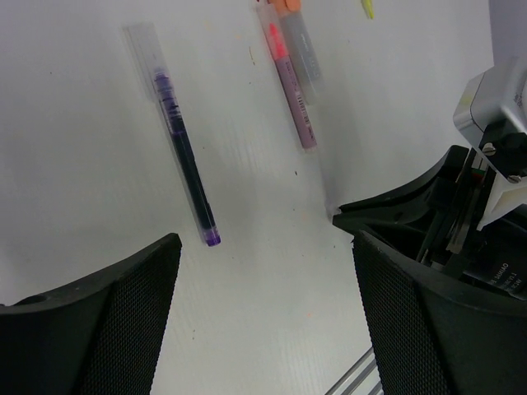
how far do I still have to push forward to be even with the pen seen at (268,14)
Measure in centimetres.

Approximately 18.6 centimetres.

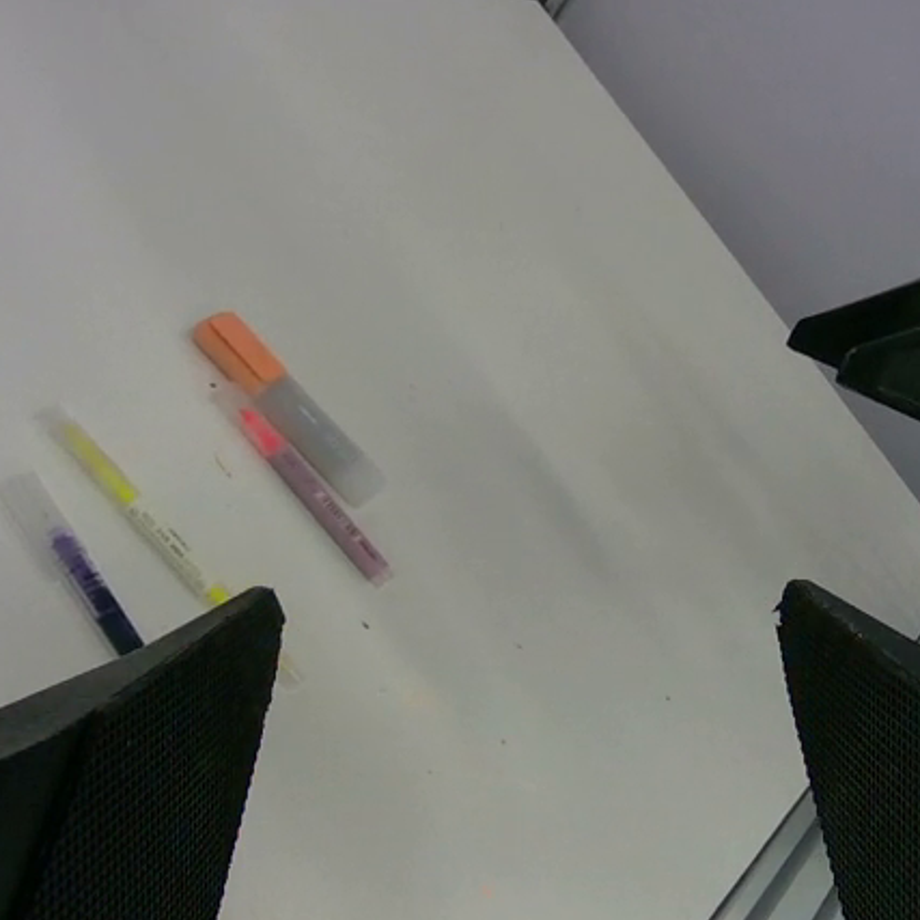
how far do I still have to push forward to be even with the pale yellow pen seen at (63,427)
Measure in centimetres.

Approximately 16.5 centimetres.

